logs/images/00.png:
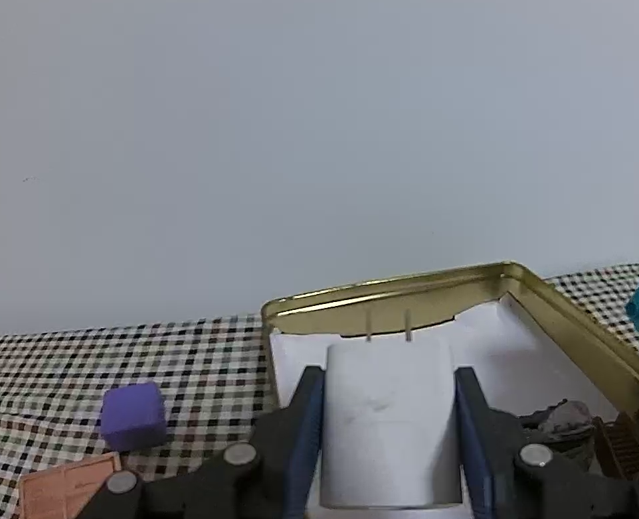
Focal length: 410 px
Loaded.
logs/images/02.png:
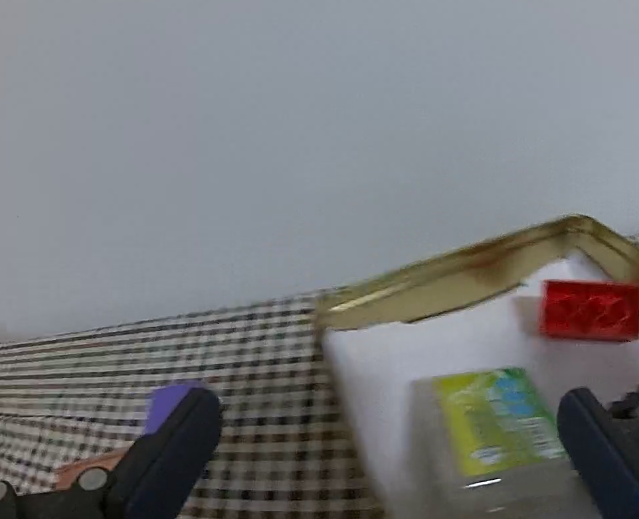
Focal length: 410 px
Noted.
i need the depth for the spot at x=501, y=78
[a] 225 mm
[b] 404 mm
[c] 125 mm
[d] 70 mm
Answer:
a
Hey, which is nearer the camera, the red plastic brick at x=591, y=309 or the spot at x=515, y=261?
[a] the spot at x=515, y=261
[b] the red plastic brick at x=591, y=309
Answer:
b
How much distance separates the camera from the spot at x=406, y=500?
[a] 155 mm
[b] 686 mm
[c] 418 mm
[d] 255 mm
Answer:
a
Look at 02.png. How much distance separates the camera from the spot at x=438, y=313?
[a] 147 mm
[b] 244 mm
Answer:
b
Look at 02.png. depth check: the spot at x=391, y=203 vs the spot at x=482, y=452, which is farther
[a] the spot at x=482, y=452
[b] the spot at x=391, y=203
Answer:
b
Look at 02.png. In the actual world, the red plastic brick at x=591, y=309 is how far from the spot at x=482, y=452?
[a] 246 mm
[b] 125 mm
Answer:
b
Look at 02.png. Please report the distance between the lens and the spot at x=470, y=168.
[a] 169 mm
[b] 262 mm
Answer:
b
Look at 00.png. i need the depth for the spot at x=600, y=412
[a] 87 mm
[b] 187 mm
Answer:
b
